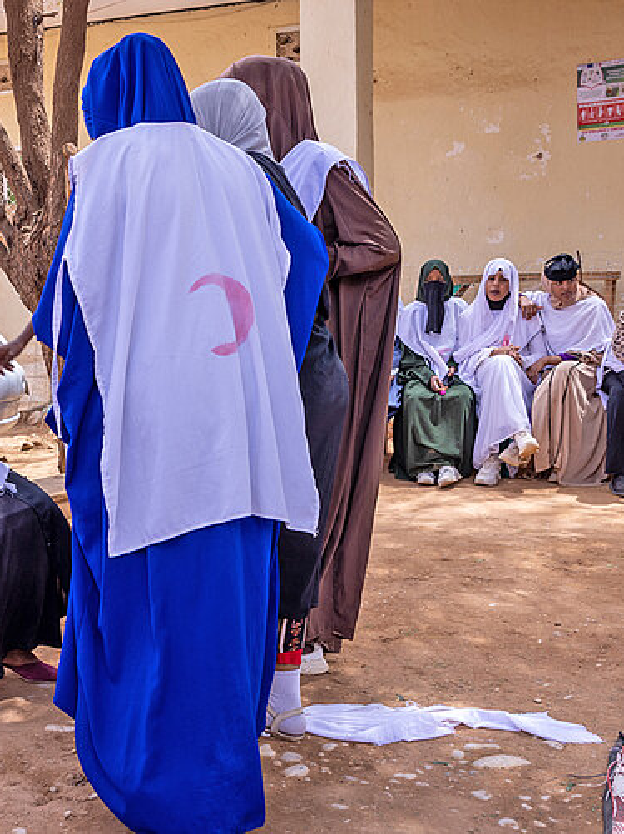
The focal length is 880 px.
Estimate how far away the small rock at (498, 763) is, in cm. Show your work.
Opposite edges: (472, 764), (528, 761)
Actual span ≈ 15.1 cm
Span in pixels = √((528 − 472)² + (764 − 761)²) = 56 px
Distance from the camera = focal length × actual span / span in pixels = 880 × 15.1 / 56 = 237.3 cm
